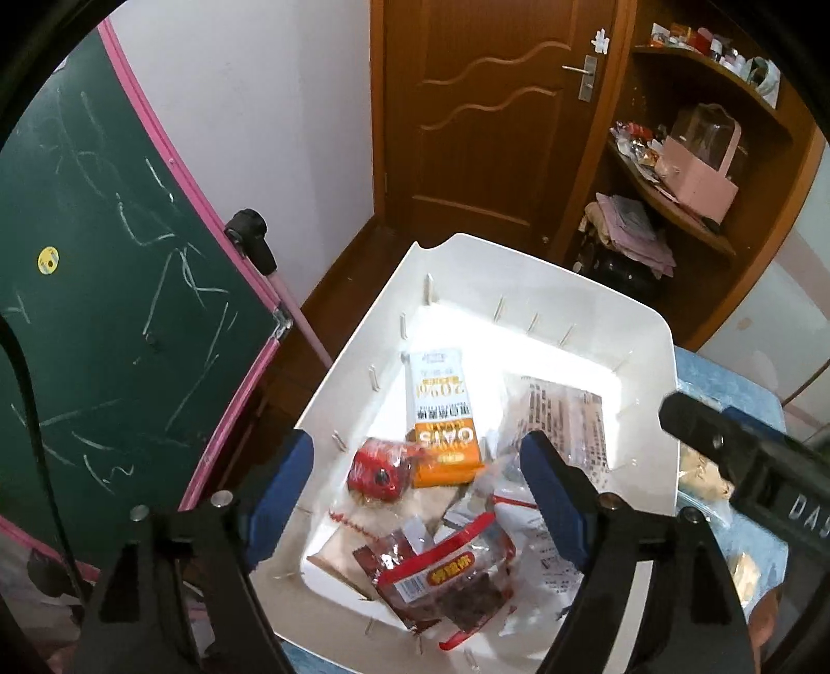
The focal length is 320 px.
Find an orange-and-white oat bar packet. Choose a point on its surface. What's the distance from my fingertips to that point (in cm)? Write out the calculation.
Where the fingertips would meet: at (411, 435), depth ≈ 13.1 cm
Orange-and-white oat bar packet: at (441, 415), depth ≈ 23.2 cm
Ahead = object depth − fingertip depth = 23.2 − 13.1 = 10.1 cm
Right of the fingertips ≈ 2.2 cm
Down from the fingertips ≈ 1.2 cm
Straight-line distance = √(ahead² + right² + down²) = √(10.1² + 2.2² + 1.2²) = 10.4 cm
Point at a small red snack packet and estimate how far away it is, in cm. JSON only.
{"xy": [382, 469], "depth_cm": 19.2}
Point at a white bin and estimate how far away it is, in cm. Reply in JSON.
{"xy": [644, 332], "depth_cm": 24.2}
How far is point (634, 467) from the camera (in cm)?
20.0
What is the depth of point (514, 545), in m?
0.170
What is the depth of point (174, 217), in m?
0.284
